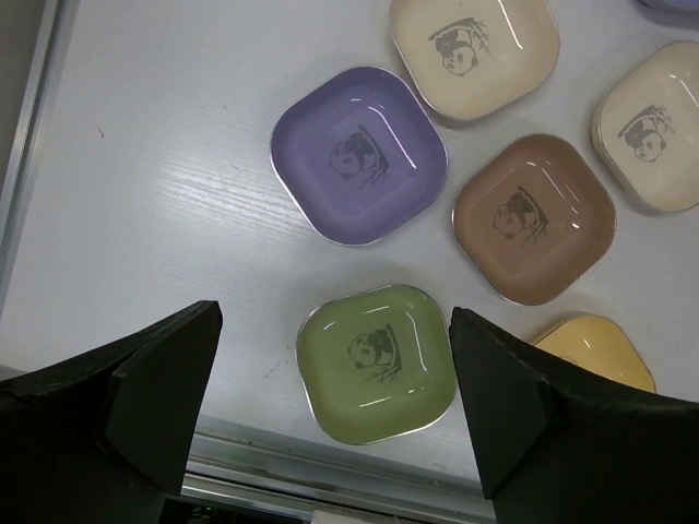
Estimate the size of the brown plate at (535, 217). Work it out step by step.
Actual size ≈ 13.7 cm
Edges: (479, 265), (592, 173)
Size in the image = sqrt((592 - 479)^2 + (265 - 173)^2) = 146 px
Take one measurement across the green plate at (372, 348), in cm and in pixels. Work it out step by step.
Actual size ≈ 14.0 cm
Edges: (358, 295), (397, 435)
Size in the image = sqrt((397 - 358)^2 + (435 - 295)^2) = 145 px
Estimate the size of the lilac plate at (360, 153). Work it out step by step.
Actual size ≈ 14.6 cm
Edges: (315, 91), (404, 222)
Size in the image = sqrt((404 - 315)^2 + (222 - 91)^2) = 158 px
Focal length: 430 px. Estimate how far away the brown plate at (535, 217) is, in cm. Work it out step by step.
Depth = focal length * actual size / size in the image = 430 * 13.7 / 146 = 40.3 cm
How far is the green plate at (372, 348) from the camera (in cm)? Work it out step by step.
Depth = focal length * actual size / size in the image = 430 * 14.0 / 145 = 41.5 cm
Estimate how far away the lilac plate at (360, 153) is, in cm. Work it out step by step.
Depth = focal length * actual size / size in the image = 430 * 14.6 / 158 = 39.7 cm
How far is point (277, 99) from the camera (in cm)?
40.8
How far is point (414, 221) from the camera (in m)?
0.427
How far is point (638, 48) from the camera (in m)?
0.433
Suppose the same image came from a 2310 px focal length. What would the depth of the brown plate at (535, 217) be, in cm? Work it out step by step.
Depth = focal length * actual size / size in the image = 2310 * 13.7 / 146 = 216.8 cm
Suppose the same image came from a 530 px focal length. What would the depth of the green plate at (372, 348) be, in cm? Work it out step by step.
Depth = focal length * actual size / size in the image = 530 * 14.0 / 145 = 51.2 cm
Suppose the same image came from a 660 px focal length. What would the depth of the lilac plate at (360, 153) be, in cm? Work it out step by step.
Depth = focal length * actual size / size in the image = 660 * 14.6 / 158 = 61.0 cm
